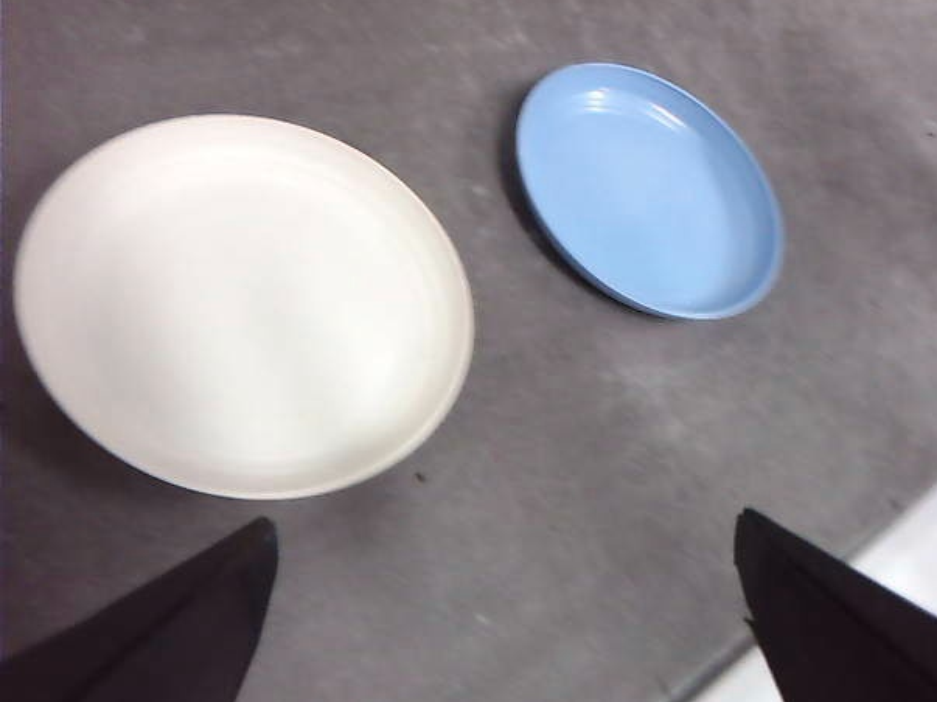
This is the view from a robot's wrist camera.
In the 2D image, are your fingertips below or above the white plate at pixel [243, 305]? Below
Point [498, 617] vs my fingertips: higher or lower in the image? Lower
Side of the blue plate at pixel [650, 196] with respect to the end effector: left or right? Right
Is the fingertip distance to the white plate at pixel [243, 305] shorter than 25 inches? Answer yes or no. Yes
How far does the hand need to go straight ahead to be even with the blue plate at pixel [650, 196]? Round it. 40 centimetres
